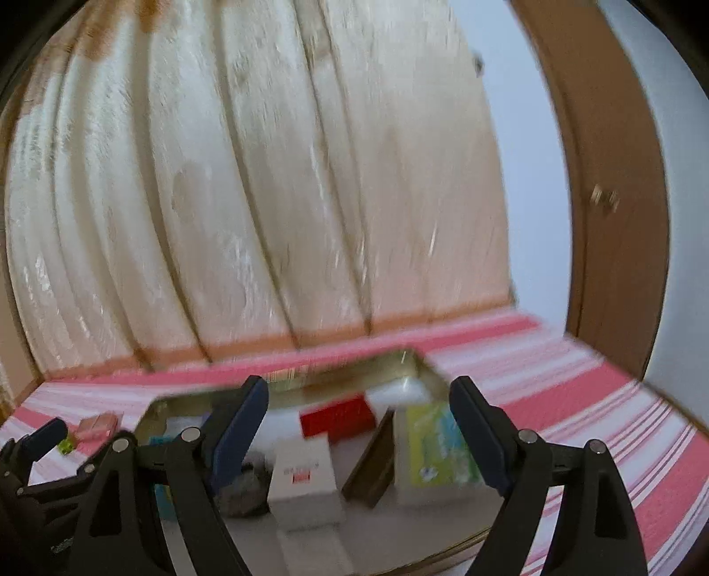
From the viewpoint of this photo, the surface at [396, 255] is 36.5 centimeters away.
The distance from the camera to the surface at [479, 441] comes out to 7.5 centimeters.
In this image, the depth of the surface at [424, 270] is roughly 38.8 centimeters.
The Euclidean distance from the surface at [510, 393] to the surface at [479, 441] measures 21.6 centimeters.
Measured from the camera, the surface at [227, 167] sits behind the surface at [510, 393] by 4.7 centimeters.
